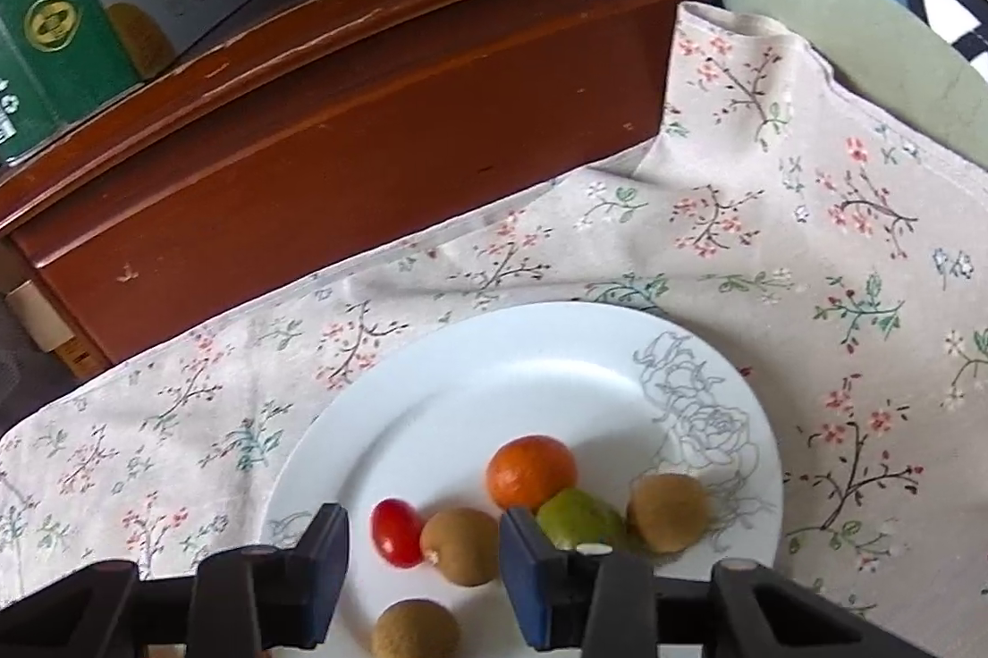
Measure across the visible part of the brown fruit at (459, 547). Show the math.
True span ≈ 2.7 cm
Edges: (459, 508), (459, 585)
Apparent span = 585 - 508 = 77 px
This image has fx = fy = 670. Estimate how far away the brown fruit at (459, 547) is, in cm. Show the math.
Distance from the camera = focal length · true span / apparent span = 670 · 2.7 / 77 = 23.5 cm
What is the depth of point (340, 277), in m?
0.396
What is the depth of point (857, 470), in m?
0.198
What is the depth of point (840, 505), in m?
0.194
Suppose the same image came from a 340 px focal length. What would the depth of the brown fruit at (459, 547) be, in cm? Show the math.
Distance from the camera = focal length · true span / apparent span = 340 · 2.7 / 77 = 11.9 cm
